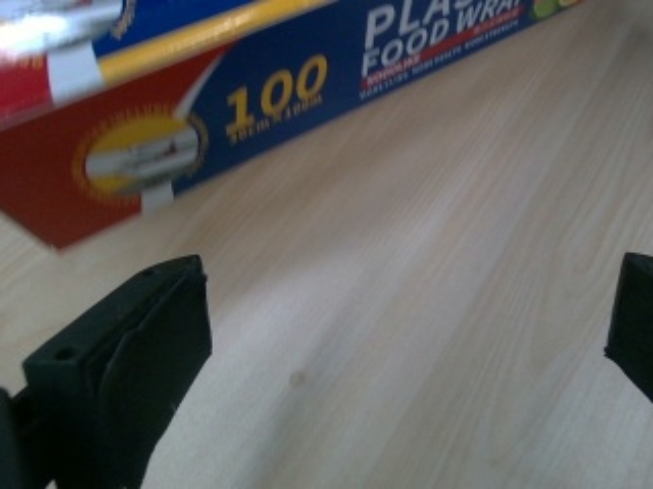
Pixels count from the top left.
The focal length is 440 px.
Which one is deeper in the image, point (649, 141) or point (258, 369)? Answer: point (649, 141)
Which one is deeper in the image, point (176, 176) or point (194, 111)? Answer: point (176, 176)
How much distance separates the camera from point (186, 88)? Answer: approximately 6.0 inches
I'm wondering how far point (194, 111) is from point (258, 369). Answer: approximately 4.0 inches
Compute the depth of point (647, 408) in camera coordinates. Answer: approximately 6.8 inches
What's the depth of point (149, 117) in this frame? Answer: approximately 6.1 inches
